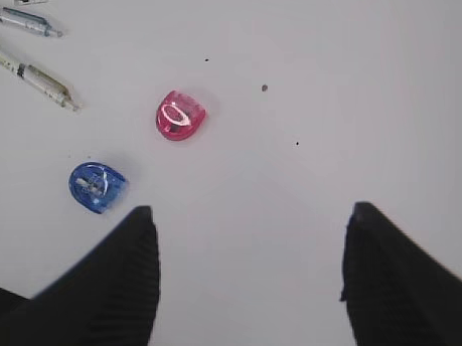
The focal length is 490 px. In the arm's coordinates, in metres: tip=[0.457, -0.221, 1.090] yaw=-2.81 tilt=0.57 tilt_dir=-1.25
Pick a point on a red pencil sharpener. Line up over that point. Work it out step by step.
Red pencil sharpener: pixel (181, 116)
Spot straight below the gripper: (240, 193)
Gap right in the picture ≈ -0.050 m
Gap up in the picture ≈ 0.067 m
Picture right, in the arm's axes = (cos(yaw), sin(yaw)) = (cos(-2.81), sin(-2.81)) = (-0.946, -0.326)
Picture up, in the arm's axes = (-sin(yaw), cos(yaw)) = (0.326, -0.946)
Move = gap right × picture right + gap up × picture up = -0.050 × (-0.946, -0.326) + 0.067 × (0.326, -0.946) = (0.069, -0.047) m
Target = tip + move = (0.457, -0.221) + (0.069, -0.047) = (0.526, -0.268) m
Distance to move = √(0.069² + (-0.047)²) = 0.083 m
Lined up to begin with (within 0.02 m)? 0.083 ≥ 0.02, so no
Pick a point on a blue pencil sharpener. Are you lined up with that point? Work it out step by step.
Blue pencil sharpener: pixel (96, 184)
Spot straight below the gripper: (240, 193)
Gap right in the picture ≈ -0.119 m
Gap up in the picture ≈ 0.010 m
Picture right, in the arm's axes = (cos(yaw), sin(yaw)) = (cos(-2.81), sin(-2.81)) = (-0.946, -0.326)
Picture up, in the arm's axes = (-sin(yaw), cos(yaw)) = (0.326, -0.946)
Move = gap right × picture right + gap up × picture up = -0.119 × (-0.946, -0.326) + 0.010 × (0.326, -0.946) = (0.116, 0.029) m
Target = tip + move = (0.457, -0.221) + (0.116, 0.029) = (0.573, -0.192) m
Distance to move = √(0.116² + 0.029²) = 0.120 m
Lined up (within 0.02 m)? 0.120 ≥ 0.02, so no
